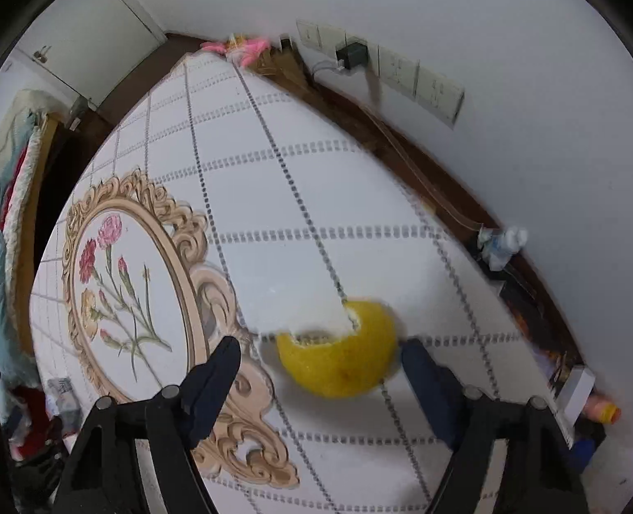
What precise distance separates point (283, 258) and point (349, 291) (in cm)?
4.0

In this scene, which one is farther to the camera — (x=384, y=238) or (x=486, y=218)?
(x=486, y=218)

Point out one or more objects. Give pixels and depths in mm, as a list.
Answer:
- yellow peel [340, 350]: 93 mm

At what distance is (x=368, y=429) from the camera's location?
0.11m

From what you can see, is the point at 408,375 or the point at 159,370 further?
the point at 159,370

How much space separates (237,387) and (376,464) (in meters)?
0.09

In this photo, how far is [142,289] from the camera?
6.19 inches

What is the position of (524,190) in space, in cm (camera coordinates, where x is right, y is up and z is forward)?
(35.5, 12.2, 31.6)

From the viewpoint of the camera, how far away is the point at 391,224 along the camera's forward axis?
0.428ft

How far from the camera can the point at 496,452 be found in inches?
3.38

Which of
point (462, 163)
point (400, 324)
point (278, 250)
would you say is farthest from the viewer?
point (462, 163)

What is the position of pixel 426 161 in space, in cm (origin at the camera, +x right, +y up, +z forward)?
(25.5, 22.6, 52.4)

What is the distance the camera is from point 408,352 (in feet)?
0.32

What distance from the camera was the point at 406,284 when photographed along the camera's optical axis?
12.2 cm

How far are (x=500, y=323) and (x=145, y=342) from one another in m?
0.23

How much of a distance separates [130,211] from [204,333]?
5.35 inches

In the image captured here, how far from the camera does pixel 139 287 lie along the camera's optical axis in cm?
15.8

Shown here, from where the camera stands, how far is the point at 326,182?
5.63 inches
